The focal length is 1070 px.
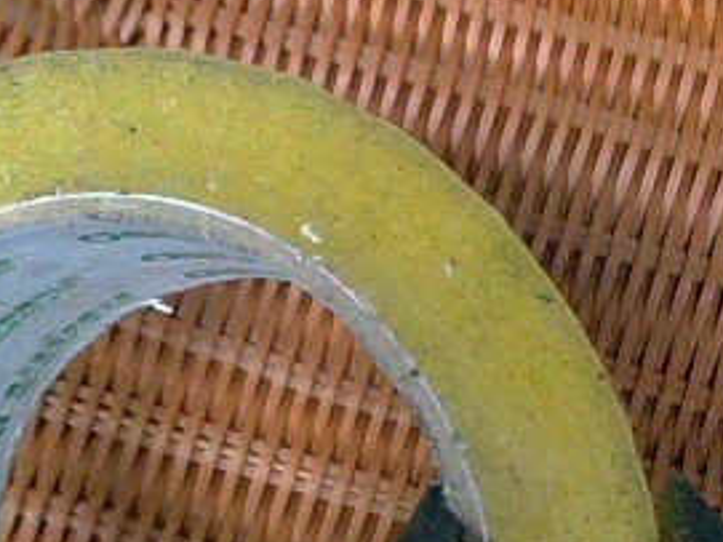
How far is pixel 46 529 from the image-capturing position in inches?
8.20

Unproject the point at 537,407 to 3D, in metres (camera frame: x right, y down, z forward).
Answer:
(0.016, 0.012, 0.093)

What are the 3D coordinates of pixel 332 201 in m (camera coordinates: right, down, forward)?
(-0.003, -0.006, 0.097)

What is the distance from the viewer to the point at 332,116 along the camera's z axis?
9.9cm

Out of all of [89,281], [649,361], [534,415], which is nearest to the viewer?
[534,415]

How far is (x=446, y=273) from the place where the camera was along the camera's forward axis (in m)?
0.095

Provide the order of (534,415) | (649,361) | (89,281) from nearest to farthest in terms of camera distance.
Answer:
(534,415) → (89,281) → (649,361)

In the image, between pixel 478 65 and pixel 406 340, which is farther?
pixel 478 65

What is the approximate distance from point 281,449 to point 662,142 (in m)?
0.100

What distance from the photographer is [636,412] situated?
20.9cm

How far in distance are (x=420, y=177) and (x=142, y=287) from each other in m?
0.051

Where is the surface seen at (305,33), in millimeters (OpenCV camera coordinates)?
(-11, -50, 224)

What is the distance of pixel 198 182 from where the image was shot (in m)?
0.099

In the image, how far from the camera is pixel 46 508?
208mm

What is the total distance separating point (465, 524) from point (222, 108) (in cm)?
4.4

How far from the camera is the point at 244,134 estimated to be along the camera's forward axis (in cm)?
9.9

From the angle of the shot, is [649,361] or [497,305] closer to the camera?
[497,305]

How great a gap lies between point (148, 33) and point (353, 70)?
4.4cm

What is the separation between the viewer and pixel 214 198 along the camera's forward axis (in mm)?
98

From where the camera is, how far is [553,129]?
0.222m

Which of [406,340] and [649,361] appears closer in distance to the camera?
[406,340]

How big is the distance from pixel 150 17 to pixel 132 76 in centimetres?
13.3

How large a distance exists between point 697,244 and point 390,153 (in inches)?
5.29
